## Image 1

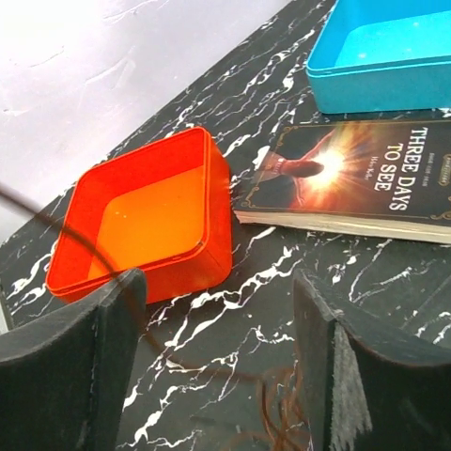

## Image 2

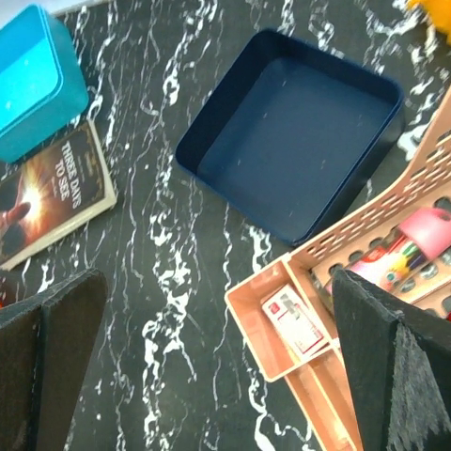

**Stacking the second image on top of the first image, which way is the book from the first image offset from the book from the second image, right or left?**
right

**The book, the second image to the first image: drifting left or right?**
right

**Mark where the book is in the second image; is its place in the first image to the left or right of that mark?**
right

